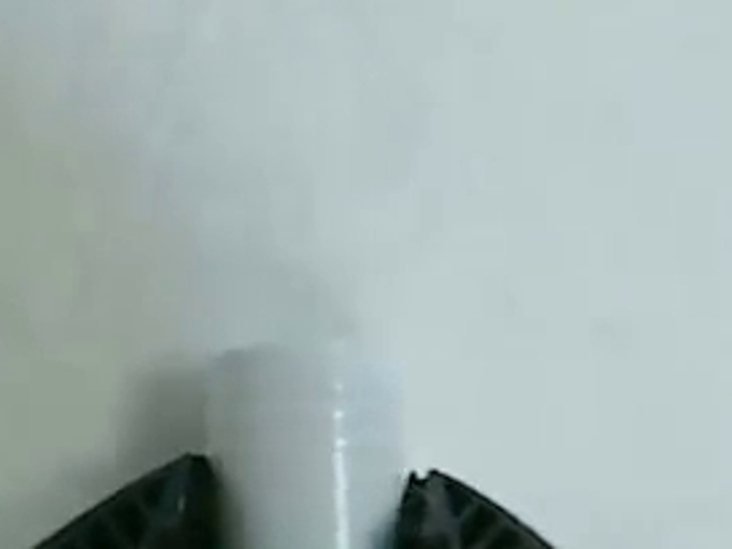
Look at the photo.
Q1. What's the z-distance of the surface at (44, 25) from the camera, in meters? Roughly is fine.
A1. 0.13m.

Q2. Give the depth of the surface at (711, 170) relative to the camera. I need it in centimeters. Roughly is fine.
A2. 15cm.

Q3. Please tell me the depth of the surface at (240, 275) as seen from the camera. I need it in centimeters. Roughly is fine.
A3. 14cm.

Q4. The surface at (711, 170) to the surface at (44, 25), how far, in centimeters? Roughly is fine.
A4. 8cm.

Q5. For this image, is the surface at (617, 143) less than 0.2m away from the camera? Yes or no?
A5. Yes.

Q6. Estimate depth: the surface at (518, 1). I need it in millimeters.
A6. 143mm.

